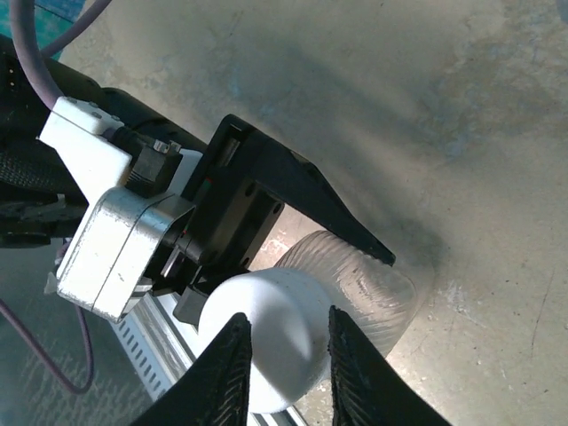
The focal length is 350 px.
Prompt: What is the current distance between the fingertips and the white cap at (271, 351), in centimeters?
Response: around 0.8 cm

